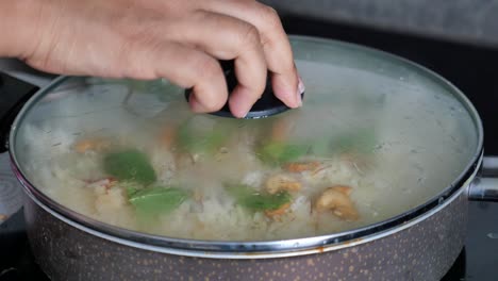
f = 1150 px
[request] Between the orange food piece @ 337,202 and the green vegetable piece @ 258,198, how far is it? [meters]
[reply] Approx. 0.045m.
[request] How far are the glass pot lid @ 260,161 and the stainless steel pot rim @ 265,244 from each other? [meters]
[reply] Approx. 0.090m.
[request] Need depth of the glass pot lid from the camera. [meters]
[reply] Approx. 0.683m.
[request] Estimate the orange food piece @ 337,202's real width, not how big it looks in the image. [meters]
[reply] Approx. 0.016m.
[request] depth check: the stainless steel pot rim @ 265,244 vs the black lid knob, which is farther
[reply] The black lid knob.
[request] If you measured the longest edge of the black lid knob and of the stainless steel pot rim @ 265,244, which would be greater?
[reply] The stainless steel pot rim.
